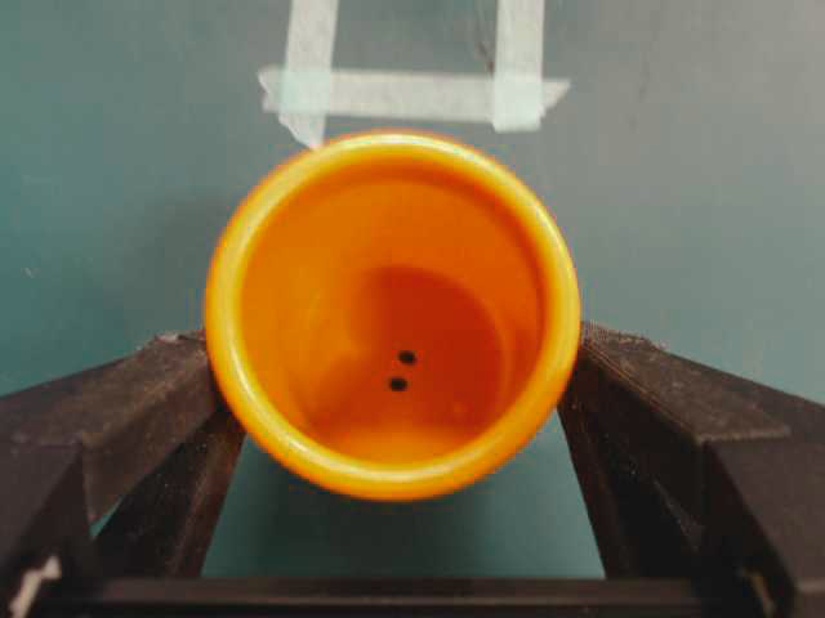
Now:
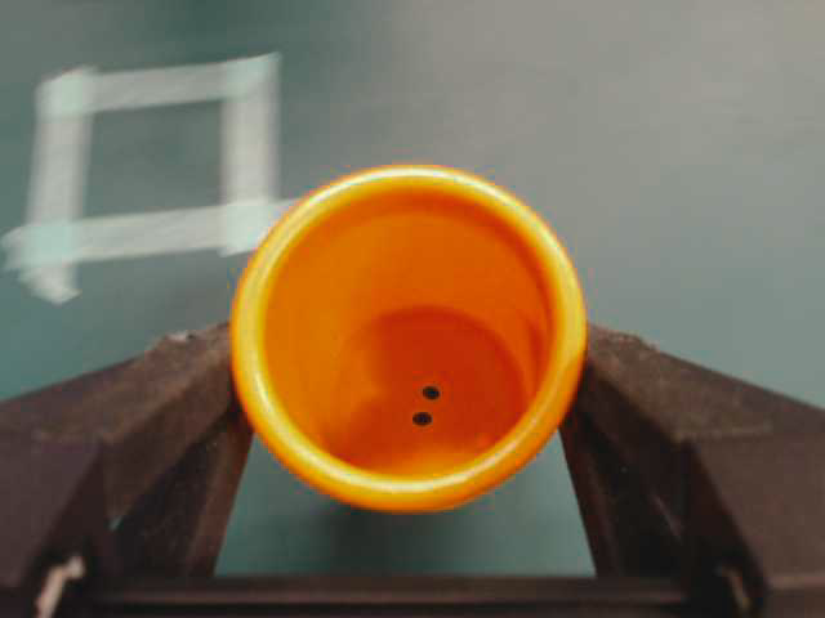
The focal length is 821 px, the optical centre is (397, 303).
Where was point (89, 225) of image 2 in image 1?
[342, 76]
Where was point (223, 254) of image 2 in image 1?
[495, 128]
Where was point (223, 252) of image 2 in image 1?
[495, 127]
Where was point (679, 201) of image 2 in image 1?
out of view
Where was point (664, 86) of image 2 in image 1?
out of view
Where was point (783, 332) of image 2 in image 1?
out of view
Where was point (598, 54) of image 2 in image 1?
out of view
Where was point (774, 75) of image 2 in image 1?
out of view
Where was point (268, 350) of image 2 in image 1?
moved
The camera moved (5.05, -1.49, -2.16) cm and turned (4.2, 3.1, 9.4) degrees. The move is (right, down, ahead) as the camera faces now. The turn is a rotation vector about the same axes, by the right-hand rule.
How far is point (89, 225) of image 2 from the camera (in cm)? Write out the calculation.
In image 1: (342, 76)
Lens distortion: small
Without the rotation = (342, 76) rotated by (-4.2, -3.1, -9.4) degrees = (268, 154)
Parallax in x = 268 - 89 = 179 px
Pixels from centre = 268 - 397 = -129 px
Depth = (focal length * move right - pixels from centre * move ahead) / parallax = (821 * 5.05 - (-129) * (-2.16)) / 179 = (4146.05 - 278.64) / 179 = 3867.41 / 179 = 21.6 cm
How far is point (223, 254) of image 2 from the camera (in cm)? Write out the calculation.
In image 1: (495, 128)
Lens distortion: small
Without the rotation = (495, 128) rotated by (-4.2, -3.1, -9.4) degrees = (425, 181)
Parallax in x = 425 - 223 = 202 px
Pixels from centre = 425 - 397 = 28 px
Depth = (focal length * move right - pixels from centre * move ahead) / parallax = (821 * 5.05 - 28 * (-2.16)) / 202 = (4146.05 - (-60.48)) / 202 = 4206.53 / 202 = 20.8 cm
